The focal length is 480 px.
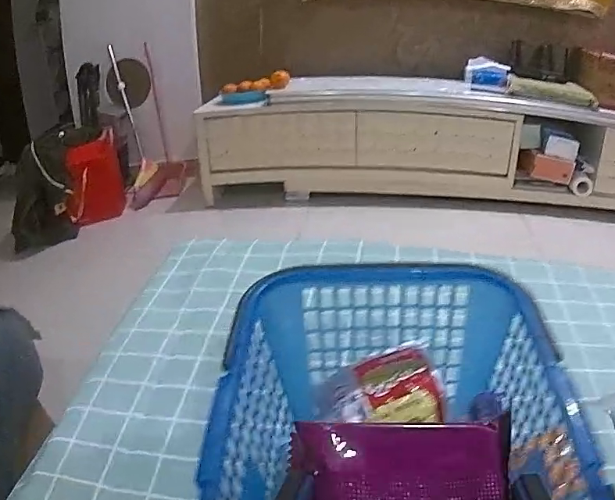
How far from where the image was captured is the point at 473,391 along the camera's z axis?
1.020 feet

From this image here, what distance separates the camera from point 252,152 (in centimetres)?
165.0

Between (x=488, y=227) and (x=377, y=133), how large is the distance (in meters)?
0.476

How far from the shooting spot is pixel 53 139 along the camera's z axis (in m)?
1.652

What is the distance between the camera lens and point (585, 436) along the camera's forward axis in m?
0.173

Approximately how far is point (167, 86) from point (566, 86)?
151.9 centimetres

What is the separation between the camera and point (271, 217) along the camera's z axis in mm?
1632

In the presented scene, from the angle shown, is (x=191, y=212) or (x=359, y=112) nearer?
(x=359, y=112)

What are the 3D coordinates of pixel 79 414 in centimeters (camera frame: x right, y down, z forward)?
(-20.8, 13.0, 37.2)

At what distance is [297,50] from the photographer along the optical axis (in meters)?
1.770

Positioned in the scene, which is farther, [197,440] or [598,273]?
[598,273]

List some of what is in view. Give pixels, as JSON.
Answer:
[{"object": "blue mesh basket", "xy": [261, 348]}]

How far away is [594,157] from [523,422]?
1.567 meters

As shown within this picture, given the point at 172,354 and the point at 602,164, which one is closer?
the point at 172,354

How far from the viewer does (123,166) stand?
189.4 cm

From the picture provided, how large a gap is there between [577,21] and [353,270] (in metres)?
1.766

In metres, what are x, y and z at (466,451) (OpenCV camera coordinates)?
(0.037, 0.047, 0.101)

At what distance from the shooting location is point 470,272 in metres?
0.292
